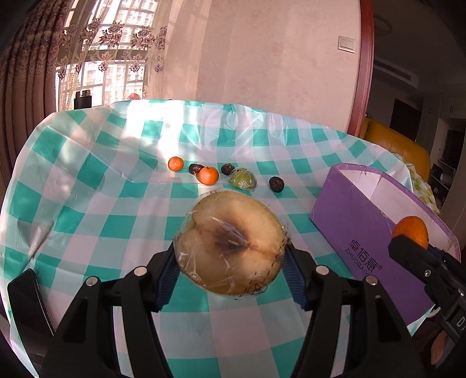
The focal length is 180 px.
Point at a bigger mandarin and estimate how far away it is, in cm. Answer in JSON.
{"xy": [207, 175], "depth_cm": 38.4}
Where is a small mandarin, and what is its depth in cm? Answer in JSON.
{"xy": [175, 163], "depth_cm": 42.2}
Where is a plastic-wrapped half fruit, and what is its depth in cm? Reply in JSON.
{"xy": [230, 243], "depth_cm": 9.3}
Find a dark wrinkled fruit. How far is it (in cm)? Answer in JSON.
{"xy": [275, 183], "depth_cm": 40.2}
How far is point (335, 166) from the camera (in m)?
0.289
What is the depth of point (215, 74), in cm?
90.1
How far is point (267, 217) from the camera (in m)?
0.103
